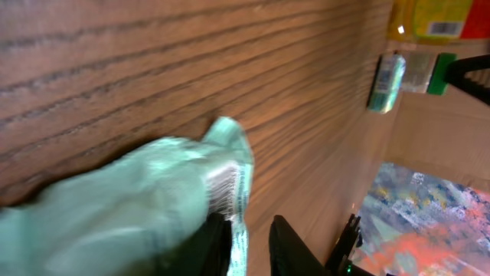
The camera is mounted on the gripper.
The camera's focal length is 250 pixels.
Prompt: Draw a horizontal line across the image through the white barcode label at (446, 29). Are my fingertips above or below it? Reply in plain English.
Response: The fingertips appear below the white barcode label at (446, 29) in the image.

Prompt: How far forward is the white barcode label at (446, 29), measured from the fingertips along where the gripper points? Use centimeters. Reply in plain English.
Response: The white barcode label at (446, 29) lies ahead of the gripper tips, along the gripper axis, by 25.6 cm.

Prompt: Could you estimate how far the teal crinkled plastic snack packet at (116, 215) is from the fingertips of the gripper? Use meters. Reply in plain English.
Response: The Euclidean distance from the gripper fingertips to the teal crinkled plastic snack packet at (116, 215) is 0.049 m.

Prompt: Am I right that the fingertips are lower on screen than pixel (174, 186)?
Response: Yes.

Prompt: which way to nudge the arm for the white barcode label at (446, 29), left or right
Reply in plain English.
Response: Relative to the end effector, the white barcode label at (446, 29) falls on the right.

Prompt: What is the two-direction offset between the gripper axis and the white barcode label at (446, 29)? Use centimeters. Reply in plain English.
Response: The alignment correction needed for the white barcode label at (446, 29) in the gripper frame is 24.4 cm right and 5.9 cm up.

